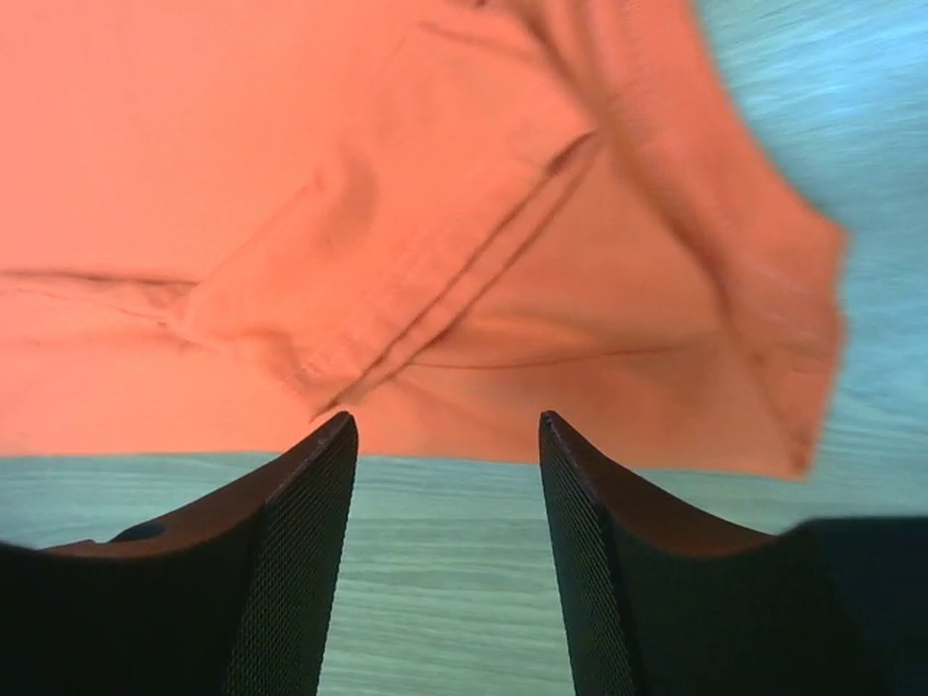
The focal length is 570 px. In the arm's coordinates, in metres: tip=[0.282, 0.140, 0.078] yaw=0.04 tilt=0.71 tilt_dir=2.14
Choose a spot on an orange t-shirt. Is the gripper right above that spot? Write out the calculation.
Orange t-shirt: at (445, 221)
Where the gripper would land: (509, 370)
Gap right in the picture: about -0.023 m
Gap up in the picture: about 0.050 m
Picture right, in the arm's axes = (cos(yaw), sin(yaw)) = (cos(0.04), sin(0.04)) = (0.999, 0.040)
Picture up, in the arm's axes = (-sin(yaw), cos(yaw)) = (-0.040, 0.999)
Move = gap right * picture right + gap up * picture up = -0.023 * (0.999, 0.040) + 0.050 * (-0.040, 0.999) = (-0.025, 0.049) m
Goal = tip + move = (0.282, 0.140) + (-0.025, 0.049) = (0.257, 0.189) m
Length of the move = sqrt((-0.025)^2 + 0.049^2) = 0.055 m
Lined up (within 0.02 m)? 0.055 >= 0.02, so no
